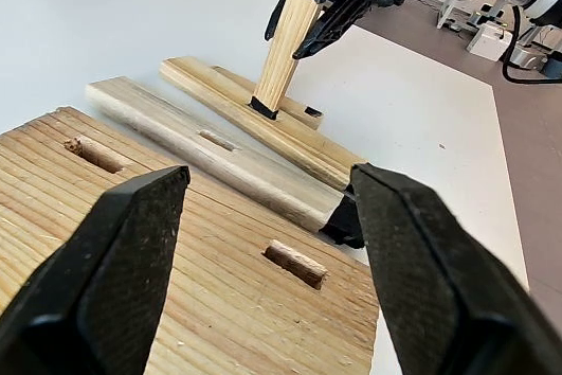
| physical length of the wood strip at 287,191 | 20.2 cm. |
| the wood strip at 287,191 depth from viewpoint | 22.6 cm. |
